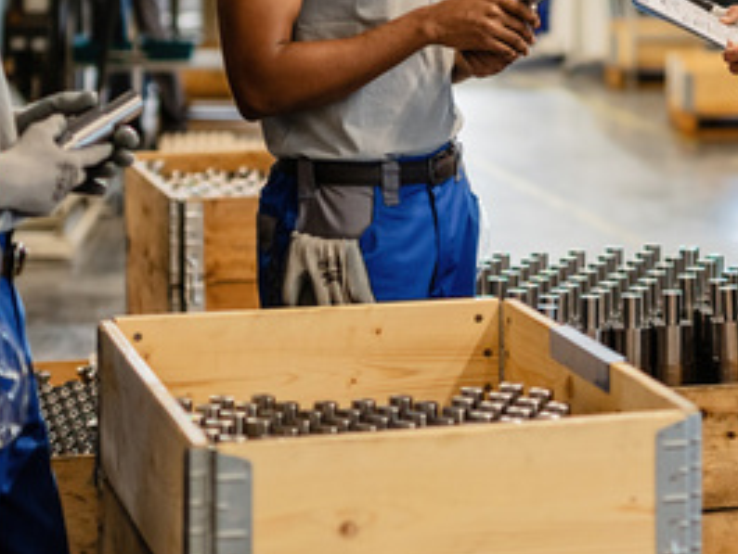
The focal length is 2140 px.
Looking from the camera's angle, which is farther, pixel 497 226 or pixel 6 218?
pixel 497 226

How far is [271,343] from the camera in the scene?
9.64ft

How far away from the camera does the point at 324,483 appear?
2274mm

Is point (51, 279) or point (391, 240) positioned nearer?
point (391, 240)

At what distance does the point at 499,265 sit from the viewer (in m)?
3.72

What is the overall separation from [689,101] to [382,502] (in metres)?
9.97

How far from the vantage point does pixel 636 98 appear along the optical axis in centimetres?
1398

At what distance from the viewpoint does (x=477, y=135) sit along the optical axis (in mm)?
12343

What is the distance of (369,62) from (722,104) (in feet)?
29.7

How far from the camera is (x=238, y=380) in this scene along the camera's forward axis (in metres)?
2.94

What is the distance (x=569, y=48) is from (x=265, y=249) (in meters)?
12.1

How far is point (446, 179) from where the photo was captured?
342 centimetres

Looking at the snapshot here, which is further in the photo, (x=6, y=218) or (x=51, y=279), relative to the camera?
(x=51, y=279)

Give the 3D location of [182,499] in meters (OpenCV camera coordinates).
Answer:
(-0.20, 0.23, 2.30)

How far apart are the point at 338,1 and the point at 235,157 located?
96.0 inches

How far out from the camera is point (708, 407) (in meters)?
3.09

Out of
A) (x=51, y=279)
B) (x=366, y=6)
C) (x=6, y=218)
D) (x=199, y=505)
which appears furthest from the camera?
(x=51, y=279)

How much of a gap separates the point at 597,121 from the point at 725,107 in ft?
3.36

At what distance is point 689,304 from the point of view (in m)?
3.45

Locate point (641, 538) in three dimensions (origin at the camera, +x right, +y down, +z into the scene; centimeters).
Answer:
(30, 29, 235)

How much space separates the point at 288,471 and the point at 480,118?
11.0 m

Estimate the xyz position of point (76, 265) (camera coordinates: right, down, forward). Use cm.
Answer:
(-115, -5, 861)

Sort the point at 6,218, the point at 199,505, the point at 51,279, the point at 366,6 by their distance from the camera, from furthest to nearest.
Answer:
the point at 51,279, the point at 366,6, the point at 6,218, the point at 199,505
